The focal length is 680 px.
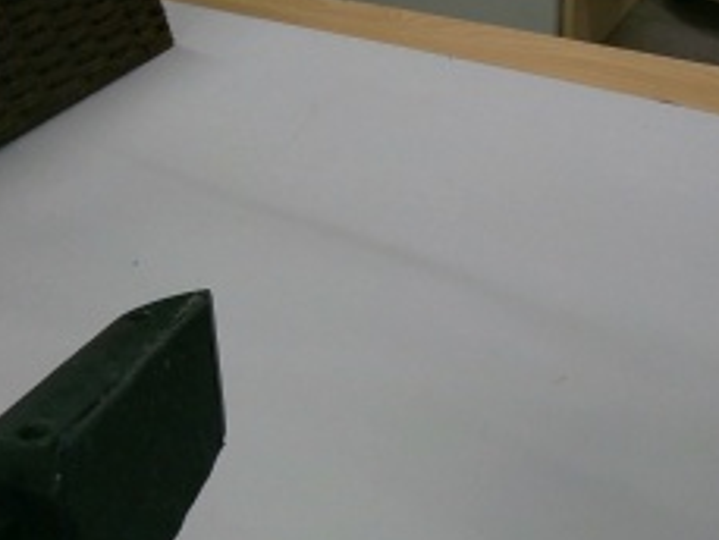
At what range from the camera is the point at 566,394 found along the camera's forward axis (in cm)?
26.1

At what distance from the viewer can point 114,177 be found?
43.5cm

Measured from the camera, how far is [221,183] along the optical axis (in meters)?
0.410

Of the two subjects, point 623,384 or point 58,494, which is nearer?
point 58,494

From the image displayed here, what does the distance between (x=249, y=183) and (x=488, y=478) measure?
0.233 metres

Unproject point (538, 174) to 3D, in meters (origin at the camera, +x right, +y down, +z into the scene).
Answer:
(0.098, -0.052, 0.365)

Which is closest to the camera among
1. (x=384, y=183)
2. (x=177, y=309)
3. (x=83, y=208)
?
(x=177, y=309)

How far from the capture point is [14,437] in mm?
66

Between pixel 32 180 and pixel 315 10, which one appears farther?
pixel 315 10

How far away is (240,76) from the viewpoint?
19.93 inches

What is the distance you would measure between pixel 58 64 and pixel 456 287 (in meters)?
0.340

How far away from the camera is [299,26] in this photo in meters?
0.555

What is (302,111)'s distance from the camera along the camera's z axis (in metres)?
0.457

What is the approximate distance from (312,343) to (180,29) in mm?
384

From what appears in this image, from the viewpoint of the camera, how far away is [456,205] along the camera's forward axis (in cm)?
35.8

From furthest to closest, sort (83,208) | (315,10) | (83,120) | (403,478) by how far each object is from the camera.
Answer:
(315,10) → (83,120) → (83,208) → (403,478)

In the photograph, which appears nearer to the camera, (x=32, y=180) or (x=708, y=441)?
(x=708, y=441)

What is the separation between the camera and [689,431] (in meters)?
0.238

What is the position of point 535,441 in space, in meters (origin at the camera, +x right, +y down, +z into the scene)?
(0.066, 0.064, 0.248)

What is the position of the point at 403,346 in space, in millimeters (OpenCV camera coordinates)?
(20, 33, 295)

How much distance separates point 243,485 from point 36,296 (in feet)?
0.560

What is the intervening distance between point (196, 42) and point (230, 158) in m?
0.184

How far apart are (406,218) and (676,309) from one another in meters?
0.143
